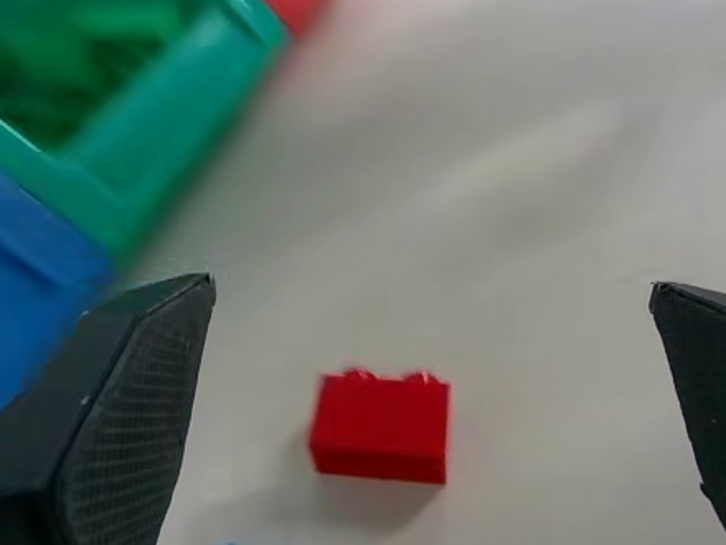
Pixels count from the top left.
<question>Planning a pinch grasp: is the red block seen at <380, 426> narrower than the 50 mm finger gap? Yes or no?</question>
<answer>yes</answer>
